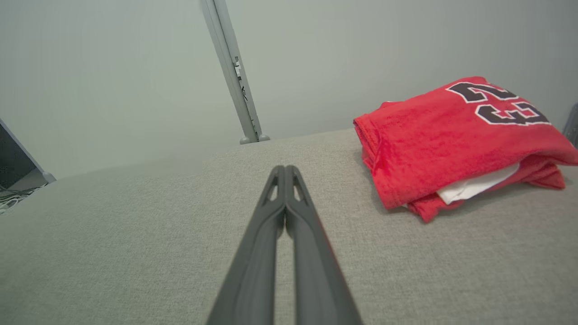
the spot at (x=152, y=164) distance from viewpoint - 483 millimeters.
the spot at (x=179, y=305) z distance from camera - 194 millimeters.
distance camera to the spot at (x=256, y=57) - 653 millimeters.
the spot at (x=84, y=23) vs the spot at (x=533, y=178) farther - The spot at (x=84, y=23).
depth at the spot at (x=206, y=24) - 617 millimeters.
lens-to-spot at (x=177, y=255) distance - 238 millimeters.
